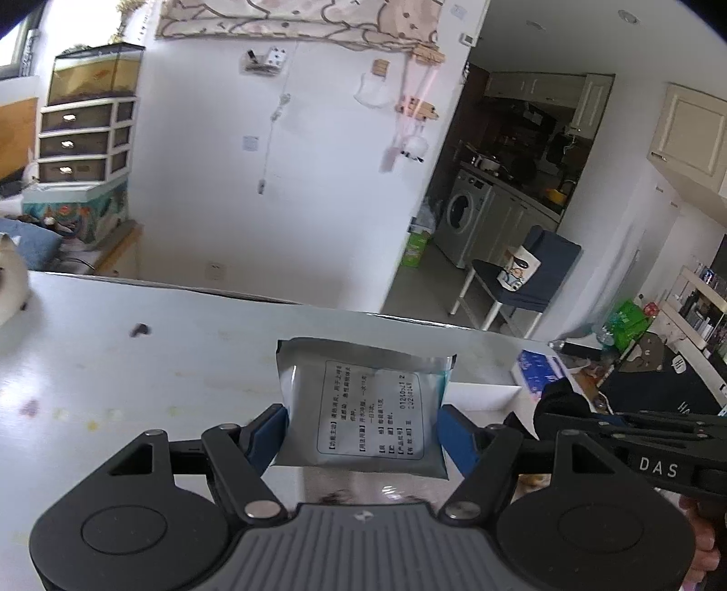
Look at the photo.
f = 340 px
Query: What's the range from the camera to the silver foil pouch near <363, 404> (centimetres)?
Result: around 15.3 cm
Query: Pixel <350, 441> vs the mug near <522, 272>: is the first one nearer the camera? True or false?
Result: true
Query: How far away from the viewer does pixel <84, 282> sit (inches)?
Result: around 17.1 in
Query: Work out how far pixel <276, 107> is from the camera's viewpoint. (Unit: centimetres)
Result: around 96.3 cm
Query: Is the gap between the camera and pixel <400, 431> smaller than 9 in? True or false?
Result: true
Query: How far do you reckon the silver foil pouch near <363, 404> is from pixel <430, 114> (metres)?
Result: around 1.223 m
